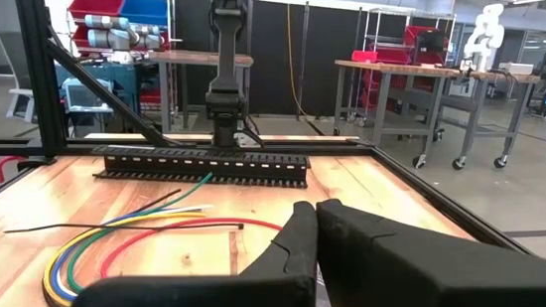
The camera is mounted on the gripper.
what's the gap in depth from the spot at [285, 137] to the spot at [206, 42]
352.0 cm farther.
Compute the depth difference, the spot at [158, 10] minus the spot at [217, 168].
332.7 cm more distance.
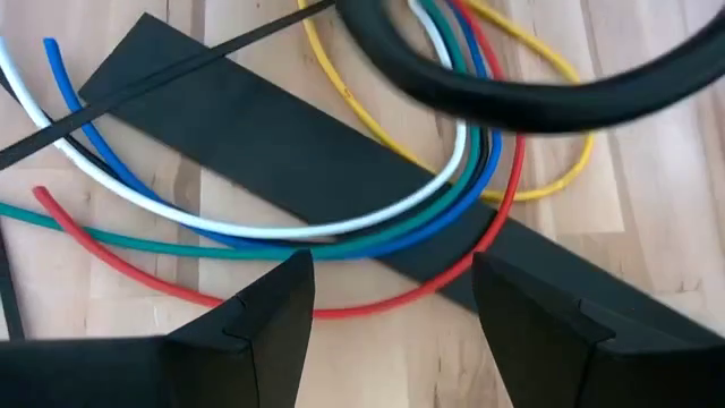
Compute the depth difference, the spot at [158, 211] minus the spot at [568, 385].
9.1 cm more distance.
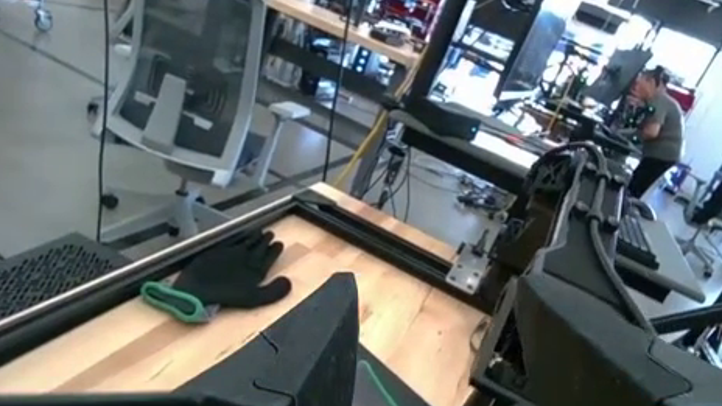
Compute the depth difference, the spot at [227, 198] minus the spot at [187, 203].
47.7 cm more distance.
